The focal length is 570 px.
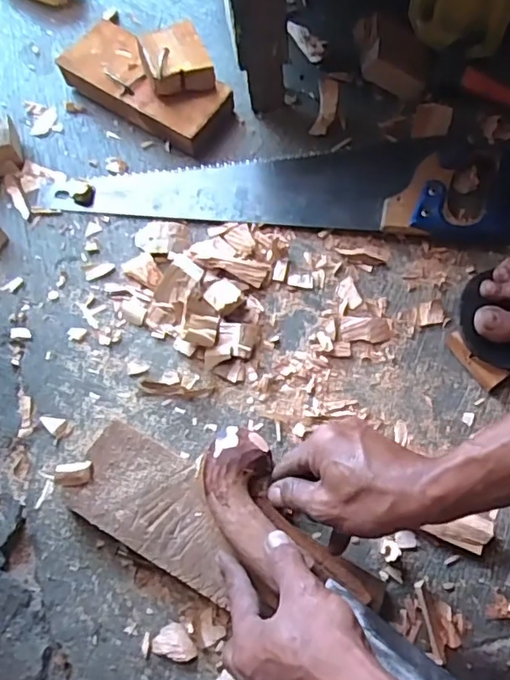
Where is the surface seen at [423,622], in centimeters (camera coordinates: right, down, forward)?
(14.1, 23.7, 46.7)

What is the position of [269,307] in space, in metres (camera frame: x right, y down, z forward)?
(0.015, -0.032, 0.562)

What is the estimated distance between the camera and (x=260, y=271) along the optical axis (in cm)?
56.7

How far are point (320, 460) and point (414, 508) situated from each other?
0.071 meters

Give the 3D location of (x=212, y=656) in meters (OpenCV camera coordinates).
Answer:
(-0.034, 0.258, 0.468)

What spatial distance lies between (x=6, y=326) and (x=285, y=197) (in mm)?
301

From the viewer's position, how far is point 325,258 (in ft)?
1.883

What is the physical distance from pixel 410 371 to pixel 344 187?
203 millimetres

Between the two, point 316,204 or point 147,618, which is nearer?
point 147,618

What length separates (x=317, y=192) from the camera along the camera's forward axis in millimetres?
591

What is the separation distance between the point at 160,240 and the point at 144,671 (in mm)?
382

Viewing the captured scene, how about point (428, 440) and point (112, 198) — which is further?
point (112, 198)

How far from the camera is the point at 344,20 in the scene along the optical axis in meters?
0.668

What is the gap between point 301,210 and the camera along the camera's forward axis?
58.5 cm

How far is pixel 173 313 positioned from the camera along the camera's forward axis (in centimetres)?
55.5

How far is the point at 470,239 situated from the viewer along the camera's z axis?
1.854ft

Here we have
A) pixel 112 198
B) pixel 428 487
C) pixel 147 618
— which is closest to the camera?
pixel 428 487

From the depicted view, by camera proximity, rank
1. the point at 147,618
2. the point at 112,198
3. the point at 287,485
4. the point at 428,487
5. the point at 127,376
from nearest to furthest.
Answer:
the point at 428,487 → the point at 287,485 → the point at 147,618 → the point at 127,376 → the point at 112,198

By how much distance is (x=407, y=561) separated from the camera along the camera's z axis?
0.484 m

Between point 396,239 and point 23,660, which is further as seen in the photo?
point 396,239

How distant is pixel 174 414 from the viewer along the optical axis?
21.05 inches

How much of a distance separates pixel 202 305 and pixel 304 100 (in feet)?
0.885
